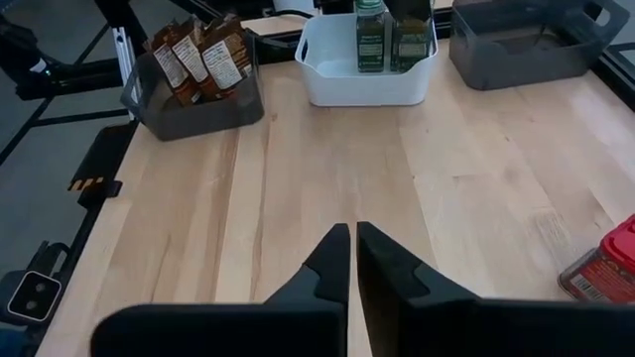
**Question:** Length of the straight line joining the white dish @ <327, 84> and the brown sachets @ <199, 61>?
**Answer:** 20 centimeters.

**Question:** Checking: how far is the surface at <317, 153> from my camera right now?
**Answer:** 45 centimeters.

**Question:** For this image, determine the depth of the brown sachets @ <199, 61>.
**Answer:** 48 centimeters.

